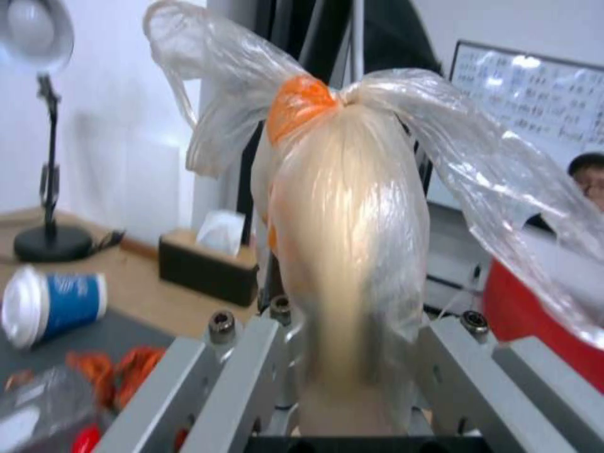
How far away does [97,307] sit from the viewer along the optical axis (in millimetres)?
414

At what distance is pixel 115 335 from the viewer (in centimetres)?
40.5

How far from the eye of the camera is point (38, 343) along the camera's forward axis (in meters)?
0.364
